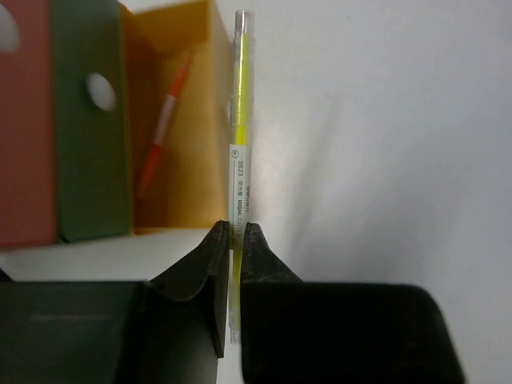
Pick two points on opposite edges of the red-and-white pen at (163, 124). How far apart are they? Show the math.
True span ≈ 15.0 cm
Edges: (139, 197), (187, 52)
Span in pixels = √((187 − 139)² + (197 − 52)²) = 153 px
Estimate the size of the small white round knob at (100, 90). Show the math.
True span ≈ 2.4 cm
Edges: (92, 74), (110, 110)
Span in pixels = √((110 − 92)² + (110 − 74)²) = 40 px
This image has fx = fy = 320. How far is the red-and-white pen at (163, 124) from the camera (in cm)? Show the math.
Depth = focal length × true span ÷ span in pixels = 320 × 15.0 ÷ 153 = 31.4 cm
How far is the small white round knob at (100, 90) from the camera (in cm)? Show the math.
Depth = focal length × true span ÷ span in pixels = 320 × 2.4 ÷ 40 = 19.2 cm
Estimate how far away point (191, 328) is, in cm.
5.1
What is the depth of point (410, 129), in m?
0.275
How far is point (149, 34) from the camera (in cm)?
27.7
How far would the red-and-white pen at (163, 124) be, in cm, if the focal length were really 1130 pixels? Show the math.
Depth = focal length × true span ÷ span in pixels = 1130 × 15.0 ÷ 153 = 110.8 cm
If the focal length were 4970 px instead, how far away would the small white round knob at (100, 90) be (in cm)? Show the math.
Depth = focal length × true span ÷ span in pixels = 4970 × 2.4 ÷ 40 = 298.2 cm
